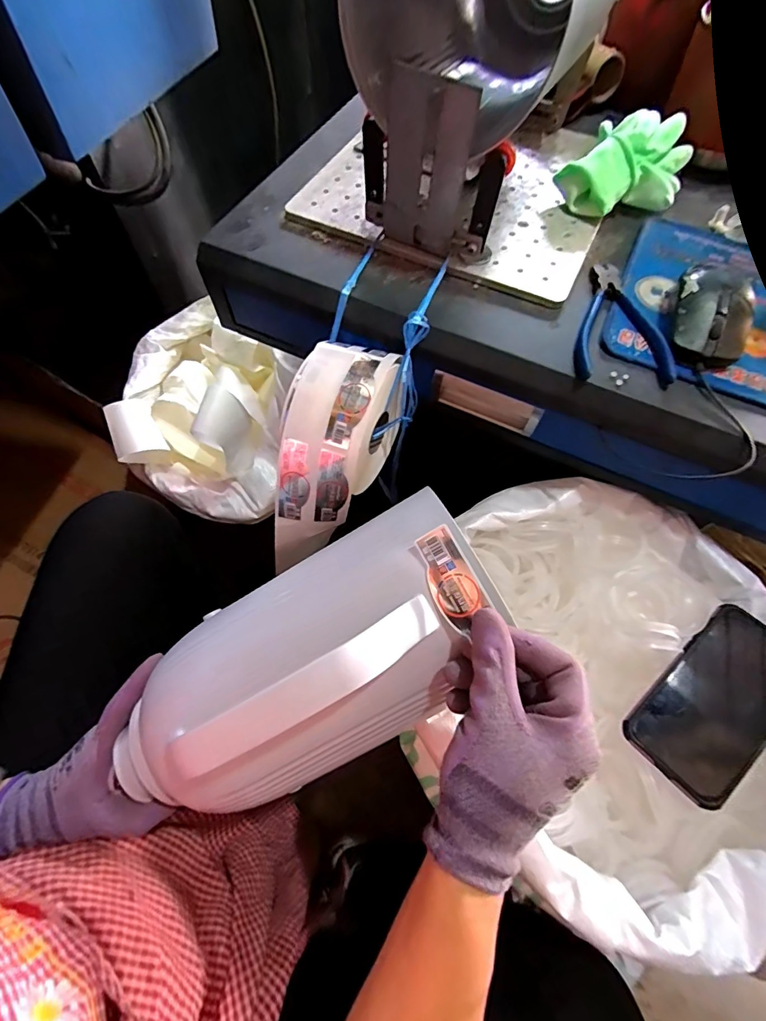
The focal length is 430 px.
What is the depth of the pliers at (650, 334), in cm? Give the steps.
Edge pixels: (590, 269), (590, 377)
True size parallel to the image plane ≈ 9.3 cm
Size in pixels = 377 − 269 = 108 px
Distance = focal length × true size / size in pixels = 430 × 9.3 / 108 = 37.0 cm
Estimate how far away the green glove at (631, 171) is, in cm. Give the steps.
Edge pixels: (552, 179), (679, 179)
True size parallel to the image plane ≈ 12.9 cm
Size in pixels = 679 − 552 = 127 px
Distance = focal length × true size / size in pixels = 430 × 12.9 / 127 = 43.7 cm
